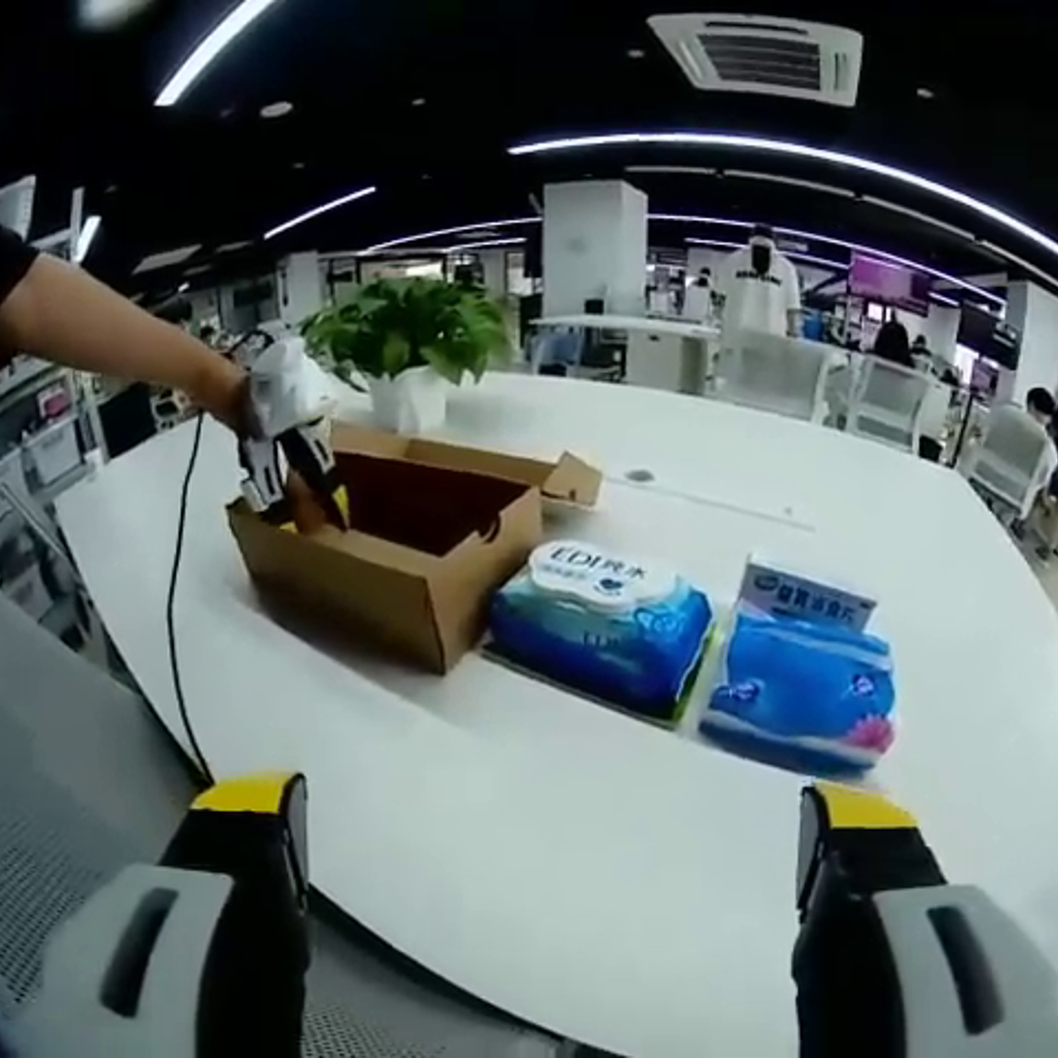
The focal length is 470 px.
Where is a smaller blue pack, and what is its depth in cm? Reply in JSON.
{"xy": [605, 622], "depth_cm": 29.9}
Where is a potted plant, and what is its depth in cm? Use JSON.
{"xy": [408, 336], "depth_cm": 67.7}
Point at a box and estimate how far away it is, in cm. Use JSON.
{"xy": [441, 530], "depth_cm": 46.1}
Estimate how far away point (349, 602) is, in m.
0.34
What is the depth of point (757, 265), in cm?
205.5
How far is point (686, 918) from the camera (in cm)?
18.5
